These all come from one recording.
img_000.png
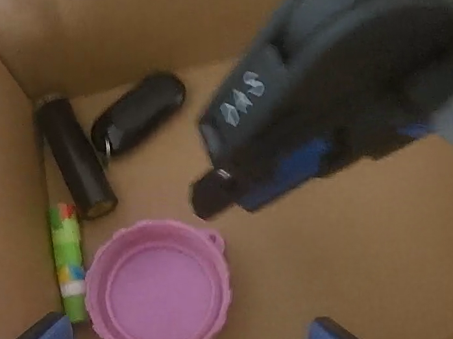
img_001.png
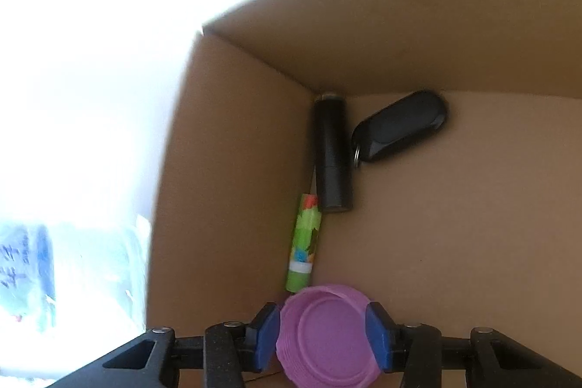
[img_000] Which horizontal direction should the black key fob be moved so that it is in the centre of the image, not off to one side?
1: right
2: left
1
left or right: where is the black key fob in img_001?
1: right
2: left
1
